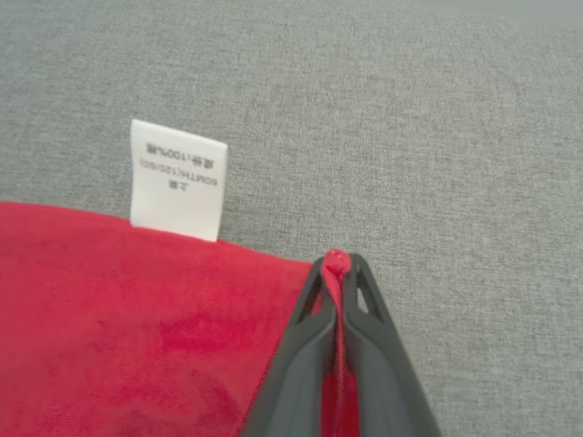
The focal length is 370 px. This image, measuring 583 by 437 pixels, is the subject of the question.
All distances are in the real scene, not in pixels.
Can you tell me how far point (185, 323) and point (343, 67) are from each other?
5.75 inches

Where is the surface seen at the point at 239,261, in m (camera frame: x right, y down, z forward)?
(-0.018, 0.015, 0.134)

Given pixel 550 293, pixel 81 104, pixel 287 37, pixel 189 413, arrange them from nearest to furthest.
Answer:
pixel 189 413 → pixel 550 293 → pixel 81 104 → pixel 287 37

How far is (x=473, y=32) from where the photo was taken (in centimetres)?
21.7

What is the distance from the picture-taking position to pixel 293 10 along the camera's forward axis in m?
0.221

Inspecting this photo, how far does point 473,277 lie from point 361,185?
0.196 feet

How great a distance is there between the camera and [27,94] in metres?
0.178

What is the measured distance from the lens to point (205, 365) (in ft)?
0.405

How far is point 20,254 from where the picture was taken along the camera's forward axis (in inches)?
5.18

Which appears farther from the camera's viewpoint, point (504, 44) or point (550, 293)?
point (504, 44)

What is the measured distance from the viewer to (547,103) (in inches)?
7.47

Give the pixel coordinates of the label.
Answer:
(178, 179)

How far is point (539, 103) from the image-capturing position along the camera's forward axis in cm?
18.9

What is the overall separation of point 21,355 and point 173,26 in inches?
6.69

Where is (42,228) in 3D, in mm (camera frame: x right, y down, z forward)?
(-85, 4, 135)

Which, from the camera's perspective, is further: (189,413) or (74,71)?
(74,71)

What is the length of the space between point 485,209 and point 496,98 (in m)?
0.071

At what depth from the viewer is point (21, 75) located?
0.604ft
